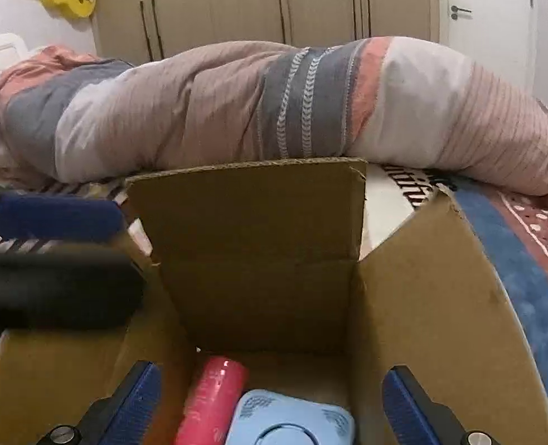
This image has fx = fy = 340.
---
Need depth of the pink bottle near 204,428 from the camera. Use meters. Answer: 0.196m
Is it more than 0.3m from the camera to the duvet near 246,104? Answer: yes
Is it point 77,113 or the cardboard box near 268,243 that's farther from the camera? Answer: point 77,113
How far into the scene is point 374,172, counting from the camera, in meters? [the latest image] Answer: 0.565m
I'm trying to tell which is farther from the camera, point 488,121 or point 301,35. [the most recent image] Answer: point 301,35
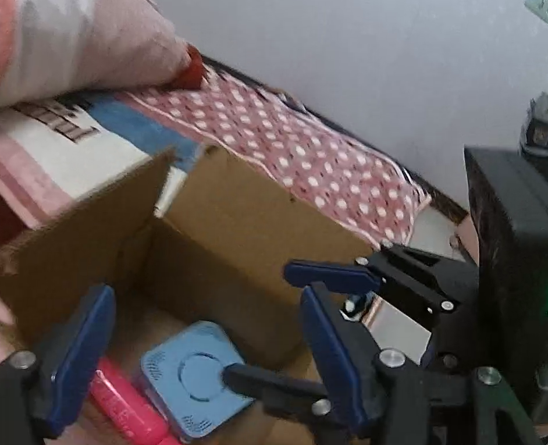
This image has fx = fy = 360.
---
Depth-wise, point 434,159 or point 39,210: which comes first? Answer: point 39,210
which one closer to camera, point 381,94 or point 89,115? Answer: point 89,115
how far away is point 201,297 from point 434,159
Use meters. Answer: 1.744m
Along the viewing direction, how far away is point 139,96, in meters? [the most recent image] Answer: 0.595m
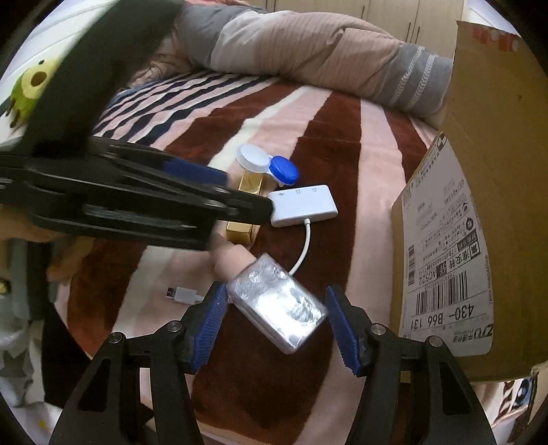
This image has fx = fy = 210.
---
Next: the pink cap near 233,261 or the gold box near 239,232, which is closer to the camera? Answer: the pink cap
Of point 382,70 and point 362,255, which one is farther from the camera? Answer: point 382,70
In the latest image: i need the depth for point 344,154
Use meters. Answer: 0.218m
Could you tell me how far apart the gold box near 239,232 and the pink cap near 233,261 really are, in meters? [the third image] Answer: 0.027m
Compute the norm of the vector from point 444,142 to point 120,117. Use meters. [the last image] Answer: 0.517m
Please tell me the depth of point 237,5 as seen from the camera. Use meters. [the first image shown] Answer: 1.741m
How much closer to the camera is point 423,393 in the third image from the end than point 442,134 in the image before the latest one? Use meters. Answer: 1.557m
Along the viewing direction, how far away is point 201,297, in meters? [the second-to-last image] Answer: 0.285m
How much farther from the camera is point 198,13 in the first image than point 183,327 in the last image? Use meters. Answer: 1.711m
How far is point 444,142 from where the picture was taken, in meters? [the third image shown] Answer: 0.089m
